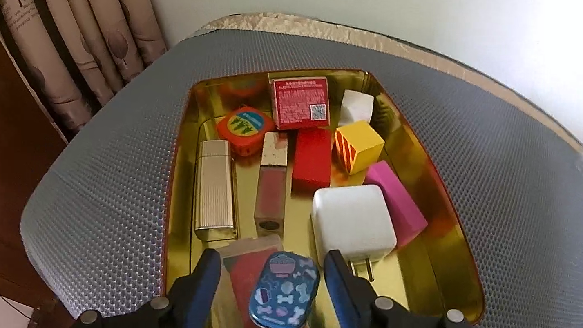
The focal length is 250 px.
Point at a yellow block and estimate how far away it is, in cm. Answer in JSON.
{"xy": [358, 145], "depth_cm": 18.7}
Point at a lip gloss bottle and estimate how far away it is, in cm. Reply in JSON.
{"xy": [272, 182], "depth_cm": 18.7}
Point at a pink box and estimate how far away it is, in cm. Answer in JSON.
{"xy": [408, 222], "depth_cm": 14.8}
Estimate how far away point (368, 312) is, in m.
0.072
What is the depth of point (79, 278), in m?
0.170
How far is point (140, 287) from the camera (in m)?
0.168
